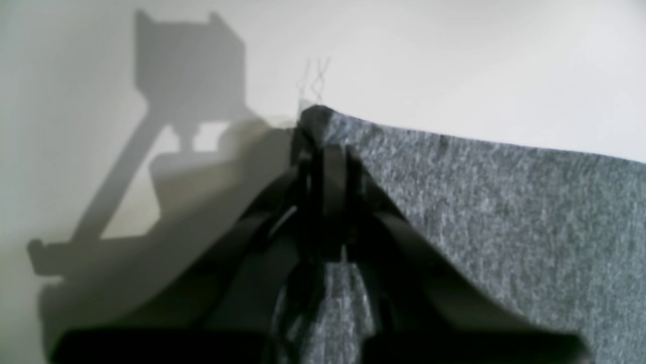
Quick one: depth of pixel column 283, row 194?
Roughly 8.8 centimeters.
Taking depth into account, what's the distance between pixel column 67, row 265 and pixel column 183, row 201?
Just about 4.9 centimeters.
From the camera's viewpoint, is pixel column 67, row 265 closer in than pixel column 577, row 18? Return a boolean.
true
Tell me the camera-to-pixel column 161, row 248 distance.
Approximately 11.1 centimeters.
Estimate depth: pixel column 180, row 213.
Maybe 11.2 centimeters.
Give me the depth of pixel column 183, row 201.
Roughly 11.3 centimeters from the viewpoint.
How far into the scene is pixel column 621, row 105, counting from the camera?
Its depth is about 14.8 centimeters.
